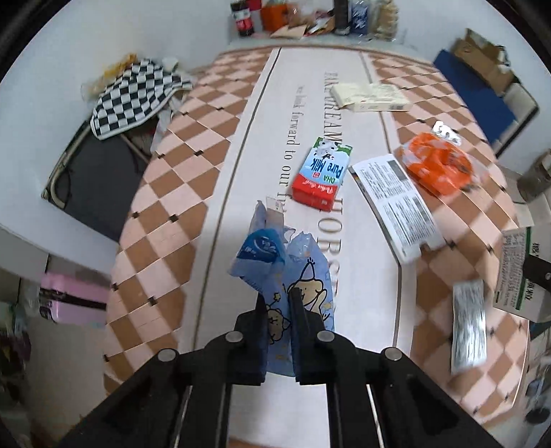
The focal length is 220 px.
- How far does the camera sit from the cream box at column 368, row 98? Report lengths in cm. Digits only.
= 37.0
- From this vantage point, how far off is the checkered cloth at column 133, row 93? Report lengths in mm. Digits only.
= 714
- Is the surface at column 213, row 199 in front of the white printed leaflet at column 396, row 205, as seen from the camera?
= No.
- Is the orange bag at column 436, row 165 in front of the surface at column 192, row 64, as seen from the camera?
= Yes.
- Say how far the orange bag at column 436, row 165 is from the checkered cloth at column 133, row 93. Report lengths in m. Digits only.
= 1.114
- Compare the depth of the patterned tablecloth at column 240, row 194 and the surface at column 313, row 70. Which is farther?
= surface at column 313, row 70
